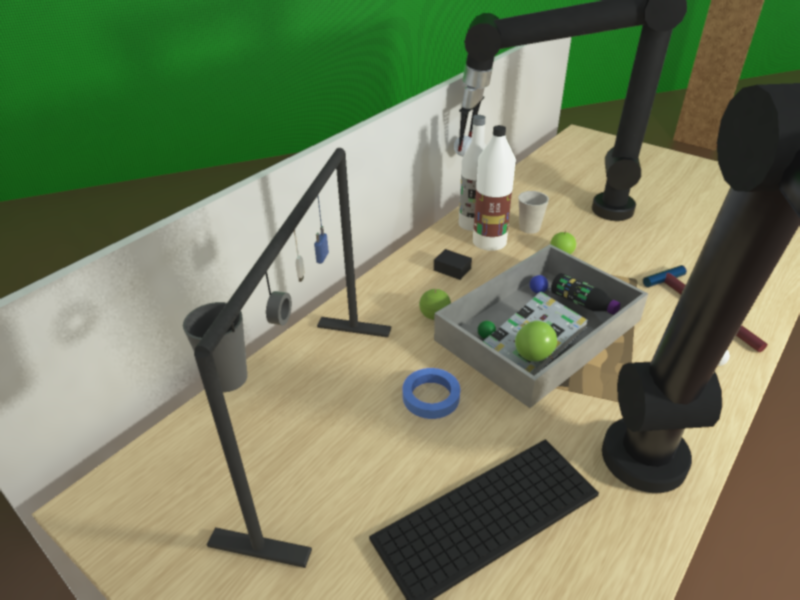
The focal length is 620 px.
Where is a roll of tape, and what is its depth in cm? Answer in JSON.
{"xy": [278, 308], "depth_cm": 85.9}
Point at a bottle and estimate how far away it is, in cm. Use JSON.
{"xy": [583, 294], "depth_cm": 134.4}
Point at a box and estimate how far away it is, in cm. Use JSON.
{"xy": [452, 264], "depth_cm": 148.6}
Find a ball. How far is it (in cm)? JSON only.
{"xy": [486, 329], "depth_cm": 129.4}
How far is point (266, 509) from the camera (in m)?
1.011
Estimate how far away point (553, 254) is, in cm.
146.7
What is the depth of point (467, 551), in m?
0.933
